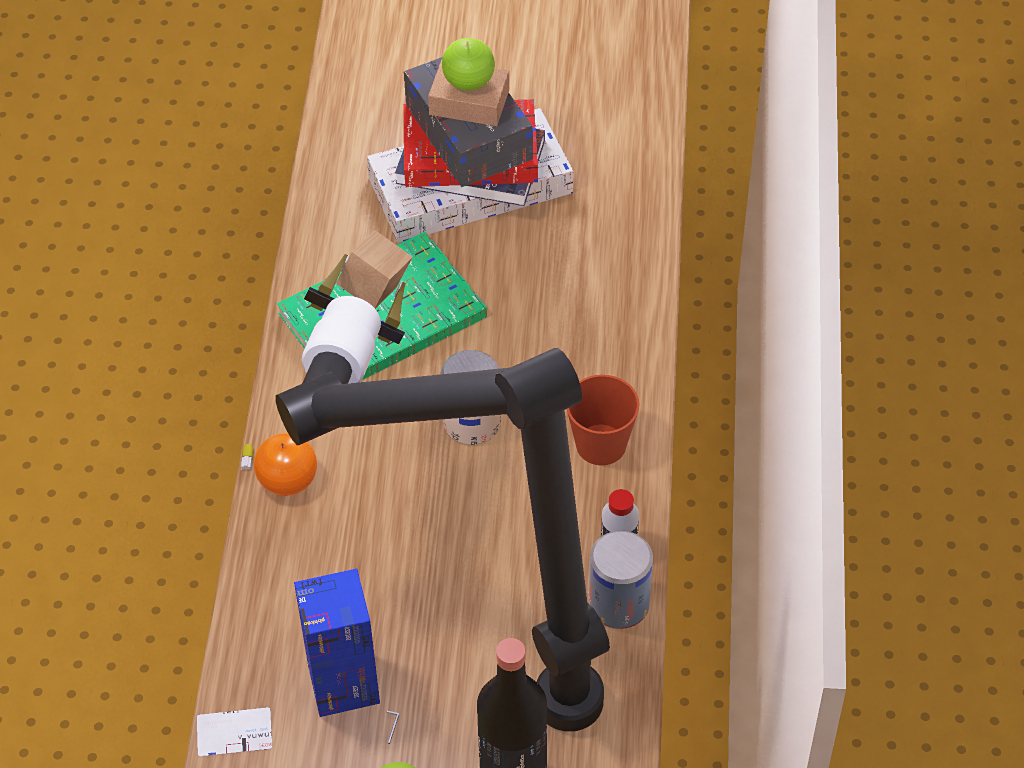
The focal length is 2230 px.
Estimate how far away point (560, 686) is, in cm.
254.8
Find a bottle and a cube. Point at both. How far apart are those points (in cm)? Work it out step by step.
Bottle: pixel (512, 714), depth ≈ 237.4 cm
Cube: pixel (374, 269), depth ≈ 259.7 cm
Gap across the image ≈ 51.1 cm
Depth gap = 259.7 - 237.4 = 22.3 cm
Distance = √(gap across the image² + depth gap²) = √(51.1² + 22.3²) = 55.8 cm
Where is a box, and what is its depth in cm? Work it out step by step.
Pixel: (471, 101)
Opposite edges: (432, 86), (505, 98)
Apparent span = √((505 - 432)² + (98 - 86)²) = 74 px
True span ≈ 9.8 cm
Distance from the camera = focal length × true span / apparent span = 2230 × 9.8 / 74 = 295.3 cm
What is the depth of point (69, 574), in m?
3.73
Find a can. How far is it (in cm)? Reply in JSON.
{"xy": [620, 579], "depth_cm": 259.3}
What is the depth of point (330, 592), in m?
2.49
